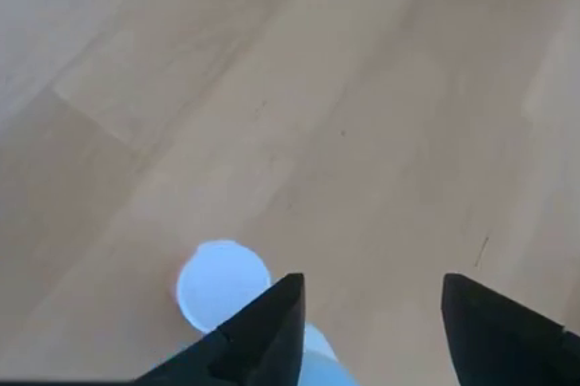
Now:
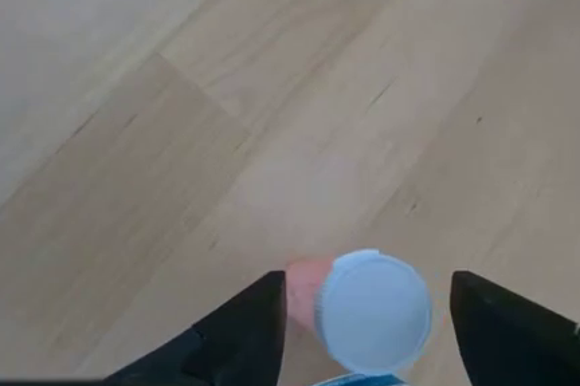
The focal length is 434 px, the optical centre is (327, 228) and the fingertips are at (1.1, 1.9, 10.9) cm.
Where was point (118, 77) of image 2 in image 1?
[14, 109]
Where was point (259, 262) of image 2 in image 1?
[157, 261]
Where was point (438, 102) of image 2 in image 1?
[308, 116]
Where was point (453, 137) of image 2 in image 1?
[322, 145]
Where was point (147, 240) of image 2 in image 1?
[52, 248]
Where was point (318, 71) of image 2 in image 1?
[199, 97]
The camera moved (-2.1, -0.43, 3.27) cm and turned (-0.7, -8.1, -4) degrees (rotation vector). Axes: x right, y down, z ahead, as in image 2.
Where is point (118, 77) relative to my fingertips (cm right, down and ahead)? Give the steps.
In image 1: (14, 109)
Lens distortion: small
Corrected for the turn = (14, 109) rotated by (0.7, 8.1, 4) degrees = (106, 96)
Shift in y = 96 - 77 = 19 px
Pixels from centre = 96 - 228 = -132 px
Depth = (focal length * move down - pixels from centre * move ahead) / shift = (434 * (-0.43) - (-132) * 3.27) / 19 = (-186.62 - (-431.64)) / 19 = 245.02 / 19 = 12.9 cm
Right of the camera = (x - centre x) * depth / focal length = (118 - 327) * 12.9 / 434 = -6.2 cm
Down from the camera = (y - centre y) * depth / focal length = (77 - 228) * 12.9 / 434 = -4.5 cm
From the fingertips = (right, down, depth) - fingertips = (-6.2, -4.5, 12.9) - (1.1, 1.9, 10.9) = (-7.3, -6.4, 2.0) cm
Between the fingers? no
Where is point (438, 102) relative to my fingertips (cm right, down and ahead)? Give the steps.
In image 1: (308, 116)
Lens distortion: small
Corrected for the turn = (308, 116) rotated by (0.7, 8.1, 4) degrees = (378, 111)
Shift in x = 378 - 438 = -60 px
Pixels from centre = 378 - 327 = 51 px
Depth = (focal length * move right - pixels from centre * move ahead) / shift = (434 * (-2.1) - 51 * 3.27) / (-60) = (-911.4 - 166.77) / (-60) = -1078.17 / (-60) = 18.0 cm
Right of the camera = (x - centre x) * depth / focal length = (438 - 327) * 18.0 / 434 = 4.6 cm
Down from the camera = (y - centre y) * depth / focal length = (102 - 228) * 18.0 / 434 = -5.2 cm
From the fingertips = (right, down, depth) - fingertips = (4.6, -5.2, 18.0) - (1.1, 1.9, 10.9) = (3.5, -7.1, 7.1) cm
Between the fingers? no
